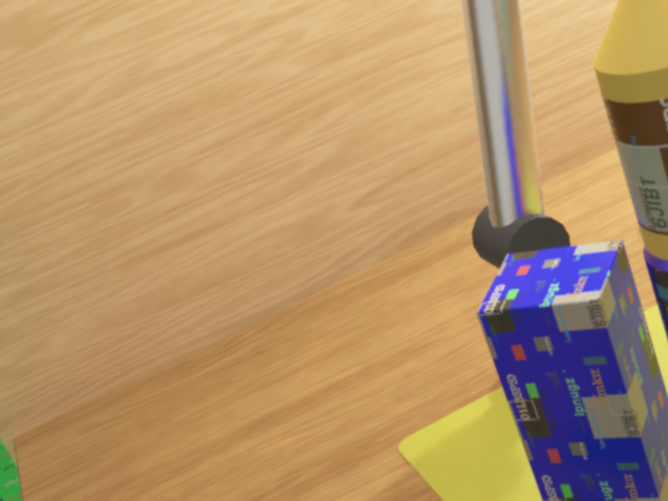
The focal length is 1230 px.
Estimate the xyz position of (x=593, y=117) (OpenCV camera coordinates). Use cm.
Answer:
(28.0, -14.3, 132.8)

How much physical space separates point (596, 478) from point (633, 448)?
1.39 inches

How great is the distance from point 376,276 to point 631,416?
57.7cm

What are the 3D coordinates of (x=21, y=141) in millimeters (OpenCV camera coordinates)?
(-295, -103, 1151)

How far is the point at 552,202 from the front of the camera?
1.284m

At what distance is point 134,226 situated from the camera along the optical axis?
1.209 metres

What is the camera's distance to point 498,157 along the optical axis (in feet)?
3.038

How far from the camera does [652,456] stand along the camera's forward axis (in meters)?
0.736

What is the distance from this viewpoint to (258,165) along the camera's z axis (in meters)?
1.229

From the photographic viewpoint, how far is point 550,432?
74.4cm

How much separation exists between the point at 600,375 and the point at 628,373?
0.73 inches

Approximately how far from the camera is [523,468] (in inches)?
35.32

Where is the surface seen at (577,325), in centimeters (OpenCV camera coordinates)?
(13.7, 4.2, 69.7)

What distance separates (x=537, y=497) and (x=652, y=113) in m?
0.373

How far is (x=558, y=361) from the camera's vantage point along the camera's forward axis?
71.5 centimetres

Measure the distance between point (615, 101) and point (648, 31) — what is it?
37 mm

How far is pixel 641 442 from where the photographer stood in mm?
722
